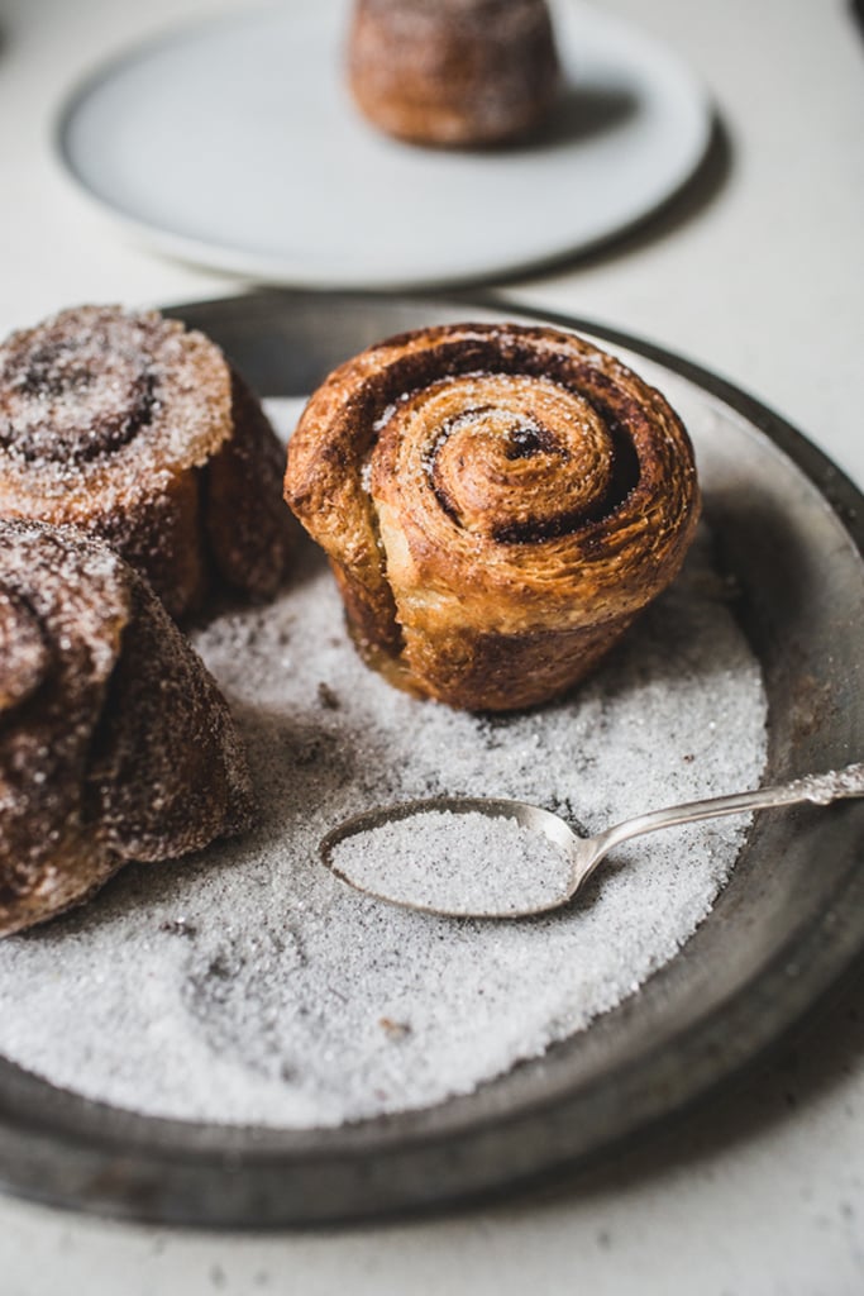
Operator: Tell me the width of the spiral swirl pastry at x=491, y=506 in the real world. Report lengths in centimetres. A rough figure will do. Just the number.
Robot: 8
Operator: In this picture, how far from the camera is the spiral swirl pastry at x=491, y=506? Report lengths in centimetres. A rough figure will do. Just the number.
Robot: 33
